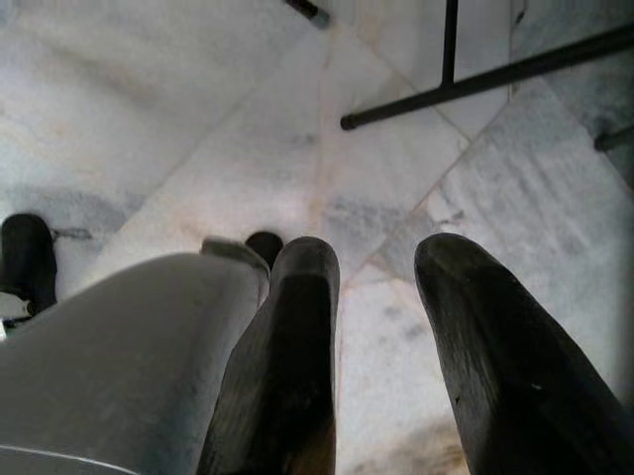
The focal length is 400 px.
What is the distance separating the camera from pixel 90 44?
0.572m

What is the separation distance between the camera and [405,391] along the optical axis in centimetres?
67.3

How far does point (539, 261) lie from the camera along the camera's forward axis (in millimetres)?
694

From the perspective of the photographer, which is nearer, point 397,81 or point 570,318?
point 397,81

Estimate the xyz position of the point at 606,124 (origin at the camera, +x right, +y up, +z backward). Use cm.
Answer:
(49.7, 18.9, -69.1)

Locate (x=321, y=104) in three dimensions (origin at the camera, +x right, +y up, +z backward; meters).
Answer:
(0.004, 0.200, -0.619)

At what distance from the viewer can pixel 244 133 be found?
2.009ft

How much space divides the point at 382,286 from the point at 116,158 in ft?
1.497

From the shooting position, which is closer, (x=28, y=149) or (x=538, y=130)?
(x=28, y=149)

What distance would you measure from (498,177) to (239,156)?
0.430 metres

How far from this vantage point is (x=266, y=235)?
0.626 meters

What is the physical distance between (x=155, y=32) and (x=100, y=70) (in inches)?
3.86

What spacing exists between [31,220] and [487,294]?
0.691 meters

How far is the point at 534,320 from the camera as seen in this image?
0.210 ft

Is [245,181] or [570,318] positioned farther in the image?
[570,318]

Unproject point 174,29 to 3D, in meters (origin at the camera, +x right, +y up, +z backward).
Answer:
(-0.209, 0.297, -0.579)

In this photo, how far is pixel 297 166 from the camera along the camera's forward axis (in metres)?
0.621

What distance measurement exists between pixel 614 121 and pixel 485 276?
2.647ft

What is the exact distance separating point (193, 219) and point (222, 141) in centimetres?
12.8

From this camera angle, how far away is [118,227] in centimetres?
60.6

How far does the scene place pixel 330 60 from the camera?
2.001 ft
